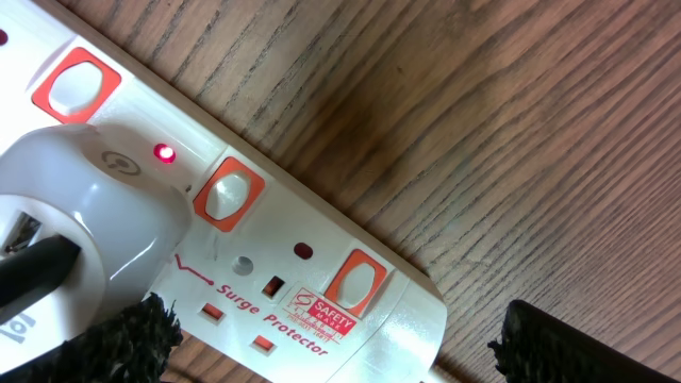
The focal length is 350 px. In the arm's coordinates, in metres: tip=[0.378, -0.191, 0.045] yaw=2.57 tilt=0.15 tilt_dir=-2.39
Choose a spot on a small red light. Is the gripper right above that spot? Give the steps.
Small red light: at (164, 152)
Where the gripper would land: (334, 267)
Offset right in the picture ≈ -0.054 m
Offset up in the picture ≈ 0.040 m
Picture right, in the arm's axes = (cos(yaw), sin(yaw)) = (cos(2.57), sin(2.57)) = (-0.841, 0.541)
Picture up, in the arm's axes = (-sin(yaw), cos(yaw)) = (-0.541, -0.841)
Move = offset right × picture right + offset up × picture up = -0.054 × (-0.841, 0.541) + 0.040 × (-0.541, -0.841) = (0.024, -0.063) m
New position = tip + move = (0.378, -0.191) + (0.024, -0.063) = (0.402, -0.254) m
Distance to move = √(0.024² + (-0.063)²) = 0.067 m
Lined up (within 0.02 m)? 0.067 ≥ 0.02, so no
